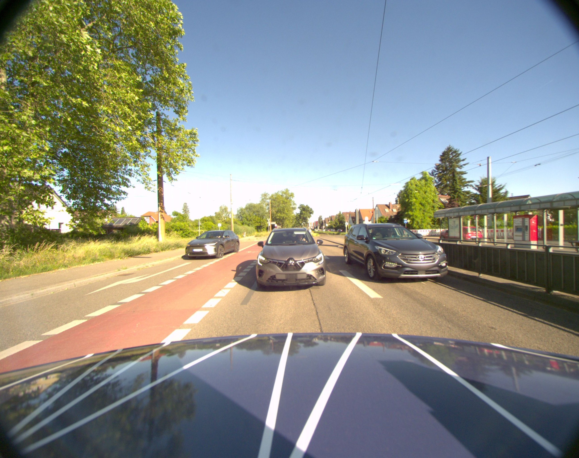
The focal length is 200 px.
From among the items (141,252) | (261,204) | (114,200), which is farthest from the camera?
(261,204)

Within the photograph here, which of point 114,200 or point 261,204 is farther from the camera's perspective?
point 261,204

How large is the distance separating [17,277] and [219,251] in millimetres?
6820

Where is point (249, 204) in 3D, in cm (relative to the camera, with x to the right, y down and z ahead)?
(-1320, -865, 6548)

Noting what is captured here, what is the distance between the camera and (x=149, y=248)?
12.7 m

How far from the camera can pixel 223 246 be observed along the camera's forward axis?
1181cm

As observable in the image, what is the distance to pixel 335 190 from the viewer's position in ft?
67.2

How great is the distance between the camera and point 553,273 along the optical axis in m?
3.88

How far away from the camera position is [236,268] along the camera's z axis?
882 cm

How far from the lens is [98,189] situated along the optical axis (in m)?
12.7

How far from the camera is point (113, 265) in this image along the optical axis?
9.76 m

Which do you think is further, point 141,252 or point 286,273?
point 141,252

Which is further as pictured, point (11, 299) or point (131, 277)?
point (131, 277)

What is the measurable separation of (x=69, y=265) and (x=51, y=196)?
10.2 ft

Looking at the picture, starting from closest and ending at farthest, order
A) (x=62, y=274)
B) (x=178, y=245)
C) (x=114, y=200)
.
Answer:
(x=62, y=274)
(x=114, y=200)
(x=178, y=245)

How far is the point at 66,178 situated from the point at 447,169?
90.9 metres

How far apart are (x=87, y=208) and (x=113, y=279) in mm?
11294

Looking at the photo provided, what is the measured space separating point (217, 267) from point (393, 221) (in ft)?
153

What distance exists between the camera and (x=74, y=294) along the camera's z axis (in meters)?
5.81

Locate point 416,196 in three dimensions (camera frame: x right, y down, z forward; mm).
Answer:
(24741, -6746, 39897)

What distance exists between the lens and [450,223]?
60.2 ft

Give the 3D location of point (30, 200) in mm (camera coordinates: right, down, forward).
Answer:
(-9966, -1171, 7783)

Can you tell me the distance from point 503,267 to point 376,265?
279 cm
